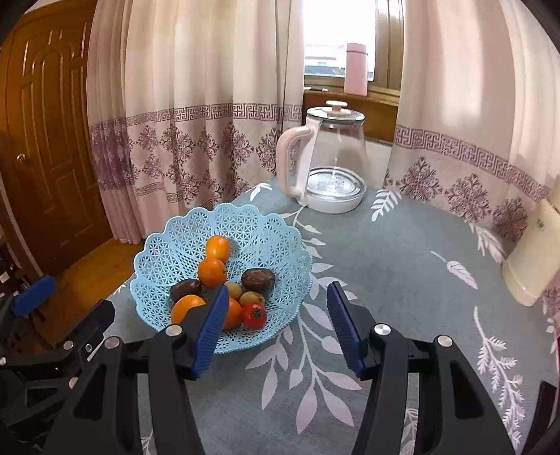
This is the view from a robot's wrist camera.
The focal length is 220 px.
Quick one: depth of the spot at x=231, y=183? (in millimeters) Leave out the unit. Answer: 811
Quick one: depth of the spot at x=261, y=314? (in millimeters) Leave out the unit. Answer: 210
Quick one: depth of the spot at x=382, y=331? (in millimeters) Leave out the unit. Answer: 72
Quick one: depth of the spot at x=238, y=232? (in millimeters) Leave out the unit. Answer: 324
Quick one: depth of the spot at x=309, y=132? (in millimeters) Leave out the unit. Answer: 349
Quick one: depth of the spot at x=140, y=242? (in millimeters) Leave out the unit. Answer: 1395
